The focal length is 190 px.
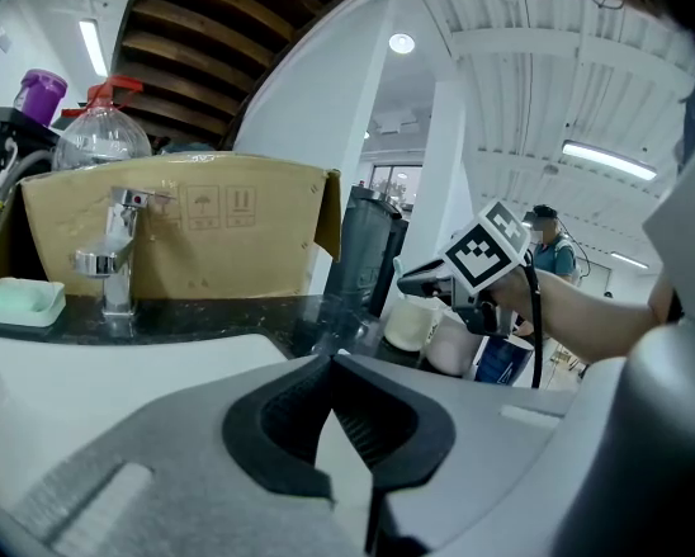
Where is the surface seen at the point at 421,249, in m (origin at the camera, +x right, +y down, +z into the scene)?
(0.541, -0.206, 1.348)

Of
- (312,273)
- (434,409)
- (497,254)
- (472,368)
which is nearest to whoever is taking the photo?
(434,409)

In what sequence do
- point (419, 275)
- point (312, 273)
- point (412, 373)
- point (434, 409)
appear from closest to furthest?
point (434, 409) → point (412, 373) → point (419, 275) → point (312, 273)

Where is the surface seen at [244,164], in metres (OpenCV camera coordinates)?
(-0.159, -0.178, 0.243)

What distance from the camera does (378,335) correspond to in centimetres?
39.2

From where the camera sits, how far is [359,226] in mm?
1024

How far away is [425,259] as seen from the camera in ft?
4.376

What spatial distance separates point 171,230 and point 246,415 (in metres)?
0.309

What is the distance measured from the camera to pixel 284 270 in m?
0.411

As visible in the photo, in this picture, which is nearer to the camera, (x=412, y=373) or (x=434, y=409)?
(x=434, y=409)

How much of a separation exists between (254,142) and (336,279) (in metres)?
1.399

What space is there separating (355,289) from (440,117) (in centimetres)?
154.8

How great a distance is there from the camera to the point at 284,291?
443mm

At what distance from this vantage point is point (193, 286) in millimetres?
280

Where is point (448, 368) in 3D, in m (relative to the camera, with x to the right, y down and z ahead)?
(0.172, 0.154, 0.298)

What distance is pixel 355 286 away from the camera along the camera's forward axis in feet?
3.643

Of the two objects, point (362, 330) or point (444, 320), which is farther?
point (362, 330)

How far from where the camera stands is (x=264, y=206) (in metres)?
0.301

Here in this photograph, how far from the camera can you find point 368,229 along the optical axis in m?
1.067

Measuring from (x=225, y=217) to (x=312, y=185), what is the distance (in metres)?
0.173

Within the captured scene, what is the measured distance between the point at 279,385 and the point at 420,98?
3.870 metres

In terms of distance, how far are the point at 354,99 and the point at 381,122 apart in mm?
3380

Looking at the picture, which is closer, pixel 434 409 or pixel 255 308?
pixel 434 409
